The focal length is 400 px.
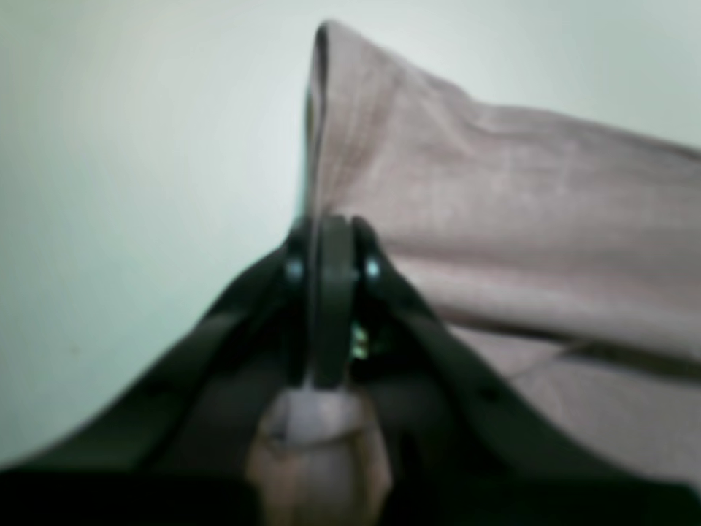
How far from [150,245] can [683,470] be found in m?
0.198

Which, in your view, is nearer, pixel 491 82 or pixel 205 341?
pixel 205 341

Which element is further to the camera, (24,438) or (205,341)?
(24,438)

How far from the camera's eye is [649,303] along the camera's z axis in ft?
0.460

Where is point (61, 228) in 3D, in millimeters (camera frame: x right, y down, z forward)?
(-101, -12, 132)

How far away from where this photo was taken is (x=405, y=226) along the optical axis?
135mm

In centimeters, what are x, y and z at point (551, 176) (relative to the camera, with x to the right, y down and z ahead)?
(6.9, -3.0, 14.2)

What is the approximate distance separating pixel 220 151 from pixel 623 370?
0.517 feet

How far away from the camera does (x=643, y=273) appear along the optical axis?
0.467 feet

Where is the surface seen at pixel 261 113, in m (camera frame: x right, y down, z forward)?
(-0.032, -0.053, 0.140)

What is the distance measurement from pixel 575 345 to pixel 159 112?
0.165 meters

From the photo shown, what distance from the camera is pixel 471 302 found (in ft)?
0.434

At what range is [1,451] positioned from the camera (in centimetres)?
12.3

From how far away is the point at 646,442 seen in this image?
14.0cm

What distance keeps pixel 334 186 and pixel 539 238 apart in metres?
0.072

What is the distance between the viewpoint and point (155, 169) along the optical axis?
0.445 ft

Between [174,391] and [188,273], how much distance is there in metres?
0.081

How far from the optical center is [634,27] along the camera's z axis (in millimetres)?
151

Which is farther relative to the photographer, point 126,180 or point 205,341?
point 126,180

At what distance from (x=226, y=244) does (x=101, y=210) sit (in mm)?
46

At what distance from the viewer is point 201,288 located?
0.132 m
